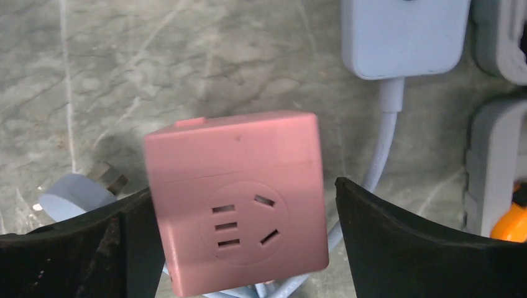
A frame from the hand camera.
Lining my fingers up with the plug near [235, 166] takes a sideways move of 5 millimeters left.
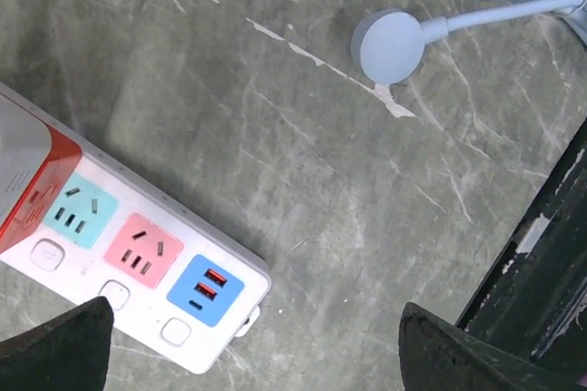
Lining my fingers up with the light blue socket block near [90, 205] takes a sideways move of 95 millimeters left.
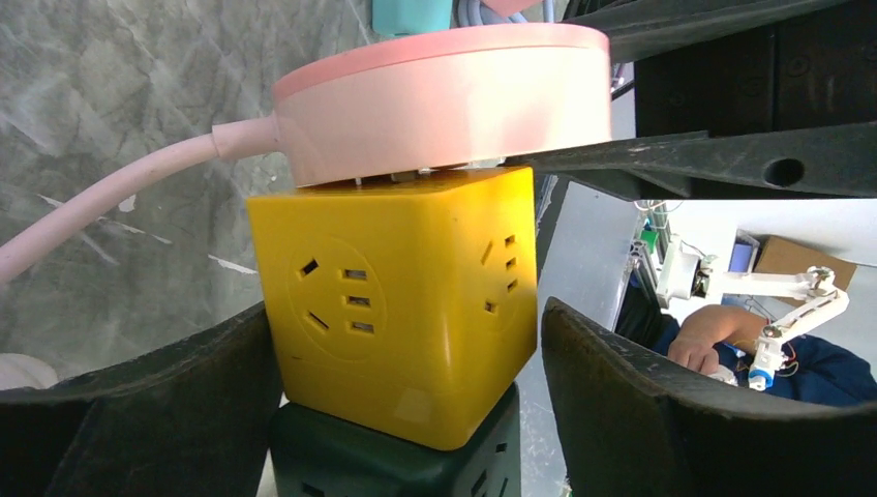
Lining my fingers up with the pink round socket near [449, 97] takes a sideways move of 9 millimeters right.
